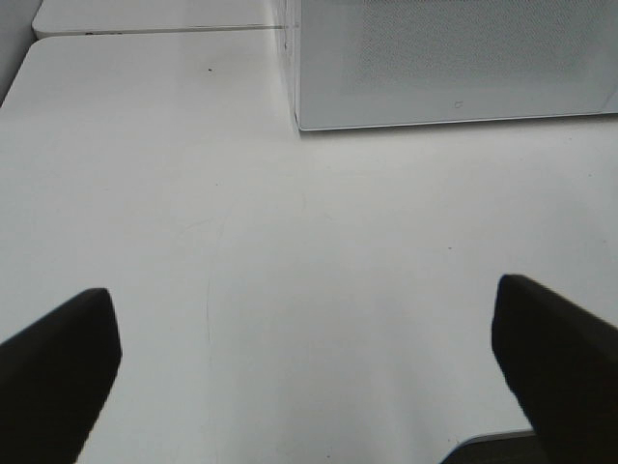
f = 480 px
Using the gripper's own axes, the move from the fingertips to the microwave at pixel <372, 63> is 7.3 cm right, 4.0 cm up and 41.3 cm forward.
